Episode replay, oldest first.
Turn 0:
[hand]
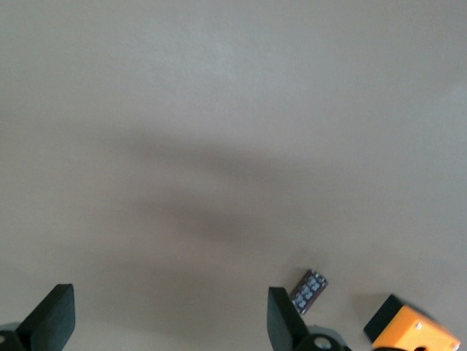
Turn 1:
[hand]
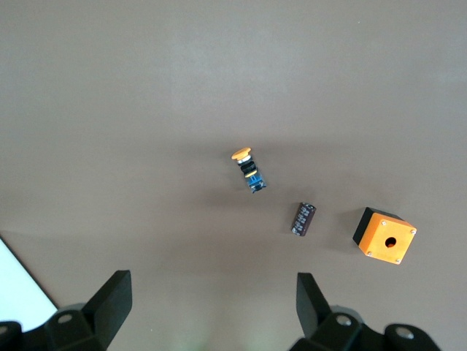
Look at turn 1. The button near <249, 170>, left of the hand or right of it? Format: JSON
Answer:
{"result": "right"}
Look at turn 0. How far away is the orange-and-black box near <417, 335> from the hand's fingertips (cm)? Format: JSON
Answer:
{"result_cm": 44.6}
